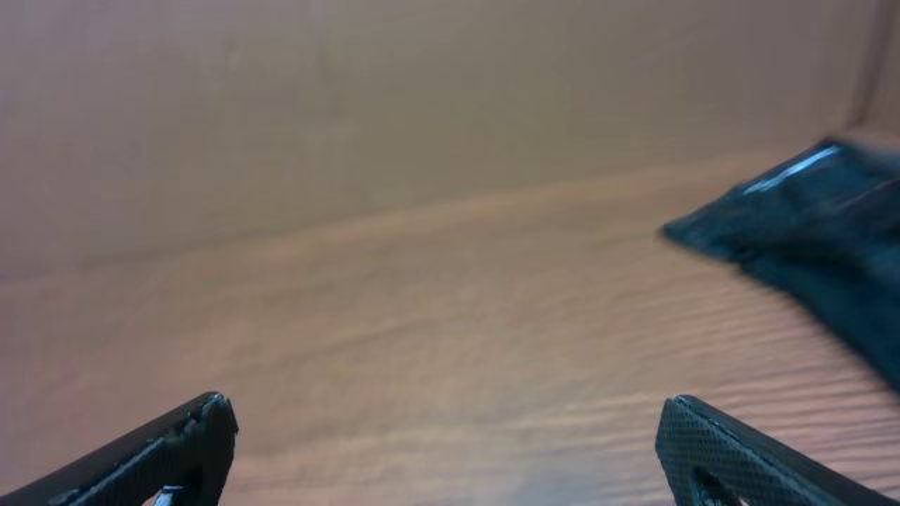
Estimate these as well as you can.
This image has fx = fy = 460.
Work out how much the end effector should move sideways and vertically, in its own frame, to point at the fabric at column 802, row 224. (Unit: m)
Move 0.307m right and 0.070m down.
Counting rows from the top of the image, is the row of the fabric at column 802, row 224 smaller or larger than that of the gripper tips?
The row number is smaller for the fabric at column 802, row 224.
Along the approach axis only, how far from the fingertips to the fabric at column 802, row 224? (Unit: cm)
29.7cm ahead.
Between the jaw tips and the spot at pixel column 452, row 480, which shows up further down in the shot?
In the shot, the spot at pixel column 452, row 480 appears further down.
